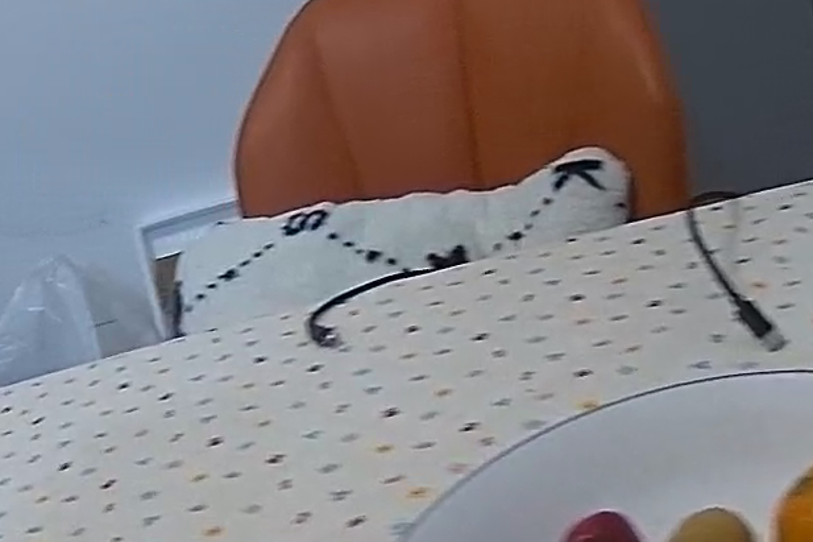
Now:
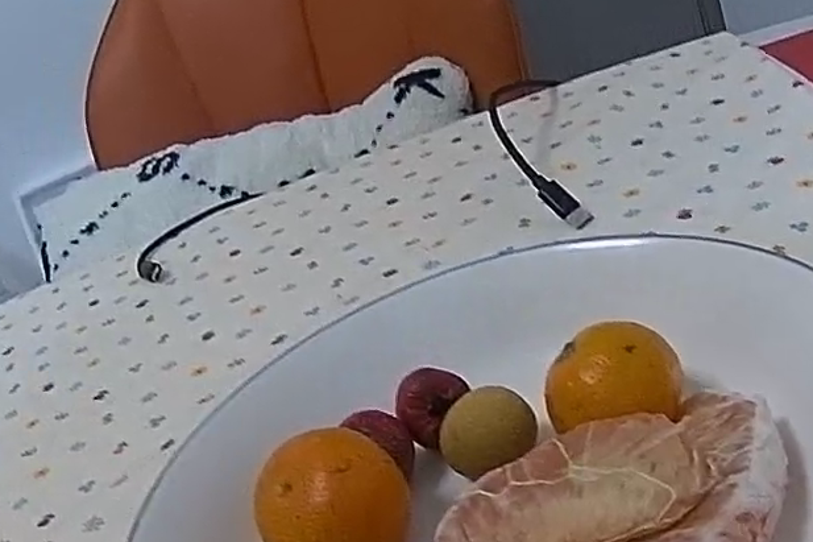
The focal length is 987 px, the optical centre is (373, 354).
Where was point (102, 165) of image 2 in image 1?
[246, 213]
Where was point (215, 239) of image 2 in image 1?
[389, 311]
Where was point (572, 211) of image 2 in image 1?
[767, 333]
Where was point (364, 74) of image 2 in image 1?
[522, 156]
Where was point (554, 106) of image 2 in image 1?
[736, 218]
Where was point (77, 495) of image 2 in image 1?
out of view
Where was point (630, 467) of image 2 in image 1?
out of view
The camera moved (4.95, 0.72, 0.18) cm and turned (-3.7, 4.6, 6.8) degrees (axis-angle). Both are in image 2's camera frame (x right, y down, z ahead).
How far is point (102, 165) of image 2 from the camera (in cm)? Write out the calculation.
Same point in image 1: (246, 213)
Lens distortion: too large to triangulate
Depth ≈ 100.6 cm
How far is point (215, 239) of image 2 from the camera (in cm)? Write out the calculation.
Same point in image 1: (389, 311)
Lens distortion: small
Corrected for the turn = (389, 311) rotated by (3.7, -4.6, -6.8) degrees = (301, 250)
Disparity in x = 301 − 215 = 86 px
Pixels from centre = 301 − 373 = -72 px
Depth = (focal length × move right − pixels from centre × move ahead) ÷ disparity = (987 × 4.95 − (-72) × 0.18) ÷ 86 = (4885.65 − (-12.96)) ÷ 86 = 4898.61 ÷ 86 = 57.0 cm
